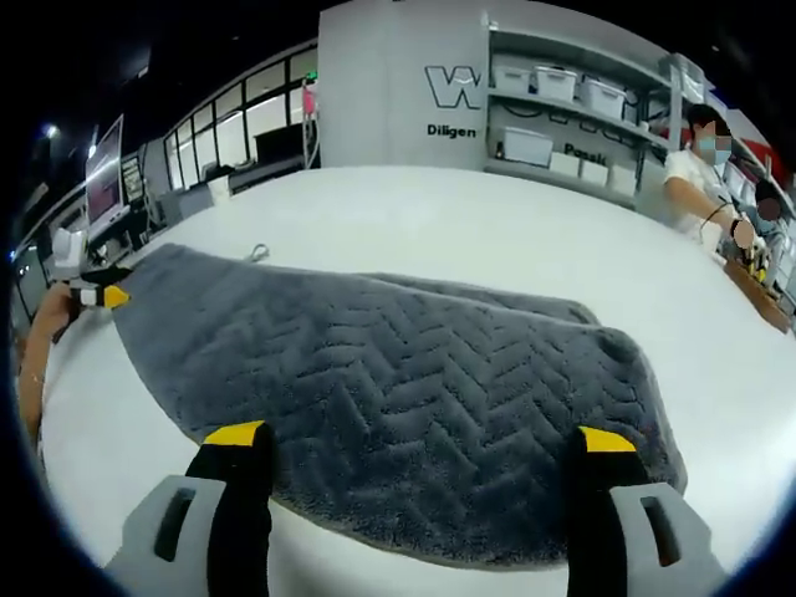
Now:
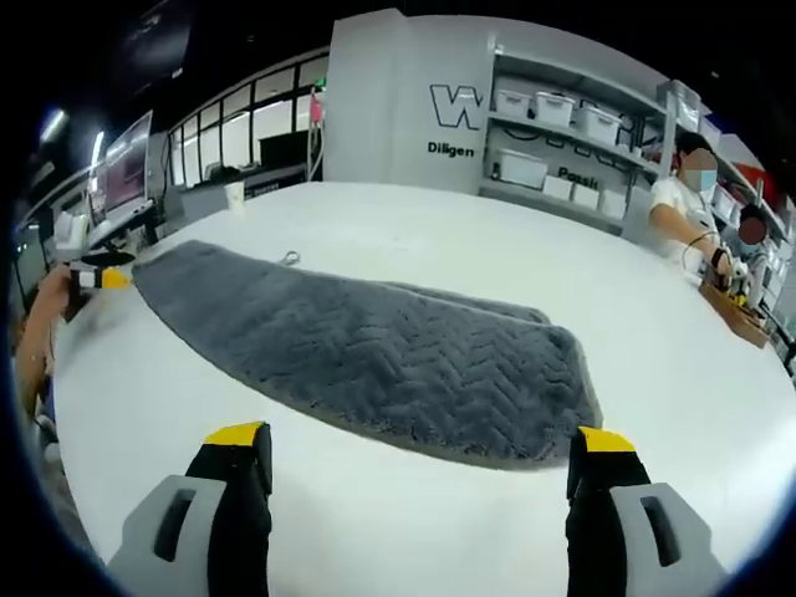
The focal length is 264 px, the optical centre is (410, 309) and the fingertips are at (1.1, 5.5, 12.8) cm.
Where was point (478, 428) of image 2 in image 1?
[508, 522]
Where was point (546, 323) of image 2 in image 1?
[594, 322]
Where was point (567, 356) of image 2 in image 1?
[632, 375]
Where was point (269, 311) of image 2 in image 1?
[215, 326]
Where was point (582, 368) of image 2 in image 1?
[653, 395]
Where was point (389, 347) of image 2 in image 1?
[363, 378]
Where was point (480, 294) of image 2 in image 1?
[499, 283]
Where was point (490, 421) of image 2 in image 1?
[529, 505]
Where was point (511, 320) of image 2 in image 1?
[549, 321]
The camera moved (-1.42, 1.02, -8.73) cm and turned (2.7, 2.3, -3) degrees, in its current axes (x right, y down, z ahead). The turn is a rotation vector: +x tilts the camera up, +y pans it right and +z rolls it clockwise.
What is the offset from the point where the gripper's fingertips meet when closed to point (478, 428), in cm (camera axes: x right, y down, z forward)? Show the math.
Same point in image 1: (508, 522)
Lens distortion: too large to triangulate
Depth by eye ≈ 15.8 cm
Right of the camera ≈ 4.4 cm
Down from the camera ≈ 7.9 cm
Offset = (right, down, depth) - fingertips = (4.4, 7.9, 15.8) - (1.1, 5.5, 12.8) = (3.3, 2.4, 3.0) cm
If I closed now, would that point be between the fingertips? no
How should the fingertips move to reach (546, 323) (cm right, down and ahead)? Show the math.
Same point in image 1: (594, 322)
Lens distortion: too large to triangulate
Depth by eye ≈ 26.2 cm
Right of the camera ≈ 14.9 cm
Down from the camera ≈ 1.5 cm
Offset = (right, down, depth) - fingertips = (14.9, 1.5, 26.2) - (1.1, 5.5, 12.8) = (13.8, -4.0, 13.4) cm
If I closed now, would that point be between the fingertips? no
